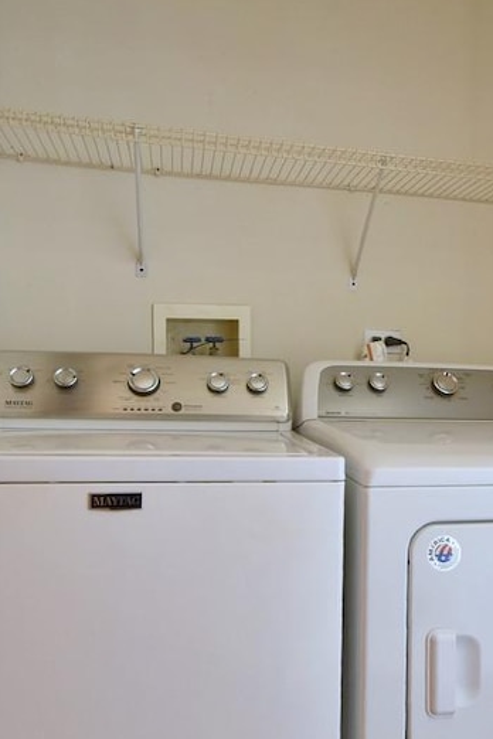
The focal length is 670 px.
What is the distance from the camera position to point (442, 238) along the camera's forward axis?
2130 mm

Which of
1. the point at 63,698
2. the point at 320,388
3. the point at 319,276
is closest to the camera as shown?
the point at 63,698

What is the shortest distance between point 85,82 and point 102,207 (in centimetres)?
35

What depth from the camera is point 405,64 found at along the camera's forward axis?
211 cm

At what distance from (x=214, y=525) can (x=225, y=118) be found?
1361 millimetres

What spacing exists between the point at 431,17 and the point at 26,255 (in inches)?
57.8

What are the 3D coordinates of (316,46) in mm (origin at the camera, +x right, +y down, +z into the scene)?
(222, -996, 2068)

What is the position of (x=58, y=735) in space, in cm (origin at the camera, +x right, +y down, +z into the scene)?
(-29, 57, 107)

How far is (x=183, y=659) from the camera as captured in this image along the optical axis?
3.57 feet

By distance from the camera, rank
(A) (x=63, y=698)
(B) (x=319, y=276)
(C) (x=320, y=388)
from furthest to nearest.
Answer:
(B) (x=319, y=276) > (C) (x=320, y=388) > (A) (x=63, y=698)

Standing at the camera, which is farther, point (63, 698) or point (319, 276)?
point (319, 276)

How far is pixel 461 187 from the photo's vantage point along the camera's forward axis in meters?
2.06

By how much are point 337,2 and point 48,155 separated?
1001 millimetres

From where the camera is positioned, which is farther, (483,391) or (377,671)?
(483,391)

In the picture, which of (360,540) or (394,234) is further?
(394,234)

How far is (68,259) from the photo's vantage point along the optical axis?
1.98m

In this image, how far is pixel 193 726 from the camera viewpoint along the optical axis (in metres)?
1.08

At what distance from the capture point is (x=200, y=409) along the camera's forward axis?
1.67 metres

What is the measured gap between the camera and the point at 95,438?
1362mm

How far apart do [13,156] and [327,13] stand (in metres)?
1.04

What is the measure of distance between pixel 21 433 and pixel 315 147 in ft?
3.29

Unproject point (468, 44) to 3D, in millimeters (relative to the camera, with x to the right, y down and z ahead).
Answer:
(731, -1066, 2142)

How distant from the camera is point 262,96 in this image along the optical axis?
2.04m
